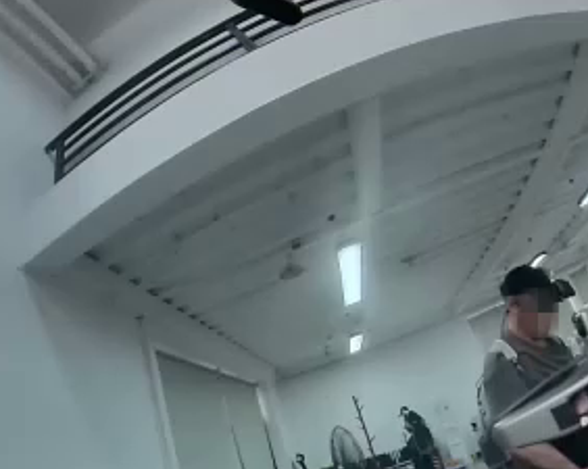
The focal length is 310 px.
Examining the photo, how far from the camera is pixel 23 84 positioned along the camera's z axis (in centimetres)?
236.6

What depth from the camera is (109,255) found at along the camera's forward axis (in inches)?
81.80

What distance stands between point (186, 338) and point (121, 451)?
167.2cm

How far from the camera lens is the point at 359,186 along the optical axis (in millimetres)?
2480

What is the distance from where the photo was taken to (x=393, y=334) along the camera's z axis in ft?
18.063

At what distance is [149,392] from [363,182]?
7.433 ft

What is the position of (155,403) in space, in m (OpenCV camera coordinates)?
(-1.043, 1.274, 1.998)

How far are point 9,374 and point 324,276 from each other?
3004 millimetres

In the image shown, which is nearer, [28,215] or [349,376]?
[28,215]

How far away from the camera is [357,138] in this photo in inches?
81.76

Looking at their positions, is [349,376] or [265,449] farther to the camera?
[349,376]

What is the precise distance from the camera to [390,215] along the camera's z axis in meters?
3.042

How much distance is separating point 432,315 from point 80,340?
5568 mm

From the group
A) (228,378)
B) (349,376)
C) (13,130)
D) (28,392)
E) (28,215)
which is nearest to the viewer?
(28,392)

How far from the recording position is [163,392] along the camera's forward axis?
2352mm

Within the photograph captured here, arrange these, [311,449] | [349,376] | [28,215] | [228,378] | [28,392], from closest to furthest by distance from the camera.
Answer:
[28,392] < [28,215] < [228,378] < [311,449] < [349,376]

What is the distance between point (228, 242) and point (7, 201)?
163.0 cm

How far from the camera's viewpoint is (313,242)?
2924 mm

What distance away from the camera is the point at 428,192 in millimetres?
2816

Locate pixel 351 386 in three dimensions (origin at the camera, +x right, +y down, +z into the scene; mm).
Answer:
(1121, 2591, 5192)

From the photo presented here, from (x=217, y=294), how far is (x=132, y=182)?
1808 millimetres

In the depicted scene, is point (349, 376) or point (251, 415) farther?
point (349, 376)

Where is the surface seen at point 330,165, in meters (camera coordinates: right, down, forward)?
(0.254, -0.476, 2.317)
